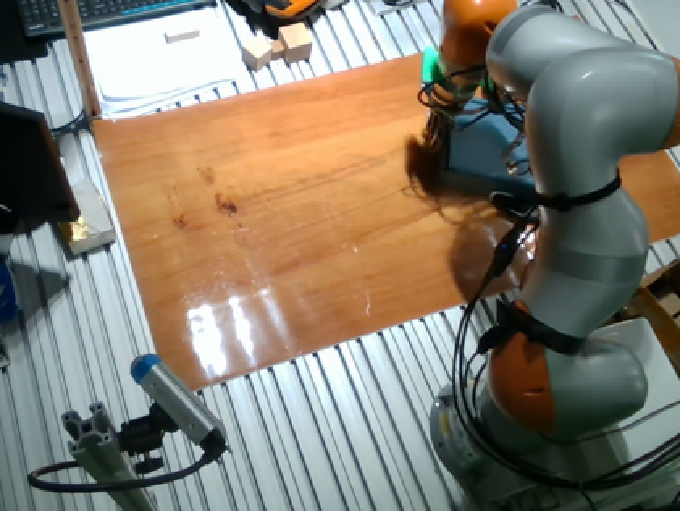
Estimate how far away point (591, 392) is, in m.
0.95
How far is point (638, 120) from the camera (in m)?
0.85
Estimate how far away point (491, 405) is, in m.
0.99
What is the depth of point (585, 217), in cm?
89.7
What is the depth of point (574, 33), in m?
0.99
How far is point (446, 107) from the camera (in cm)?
142.1
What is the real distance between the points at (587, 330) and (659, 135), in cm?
25.8
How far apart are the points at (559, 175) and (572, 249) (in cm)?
10.1
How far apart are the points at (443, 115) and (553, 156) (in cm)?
57.9
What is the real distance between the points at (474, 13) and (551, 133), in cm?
37.7
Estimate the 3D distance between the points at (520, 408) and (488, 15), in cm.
60.9
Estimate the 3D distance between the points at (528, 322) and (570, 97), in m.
0.30
